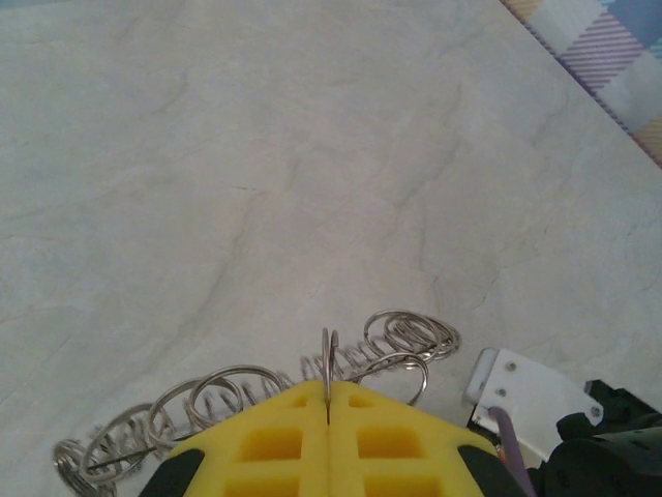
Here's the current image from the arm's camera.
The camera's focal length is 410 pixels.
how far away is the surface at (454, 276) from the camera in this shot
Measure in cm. 39.7 cm.
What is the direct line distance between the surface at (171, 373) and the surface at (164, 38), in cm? 33.1 cm.
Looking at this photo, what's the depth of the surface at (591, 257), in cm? 47.5 cm.
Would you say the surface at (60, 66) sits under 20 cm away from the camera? No.
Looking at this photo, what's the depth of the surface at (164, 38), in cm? 40.9 cm.
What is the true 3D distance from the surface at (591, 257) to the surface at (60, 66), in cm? 58.7 cm.
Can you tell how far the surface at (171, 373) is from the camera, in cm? 28.2 cm.
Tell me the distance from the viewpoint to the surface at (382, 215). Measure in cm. 40.0 cm.
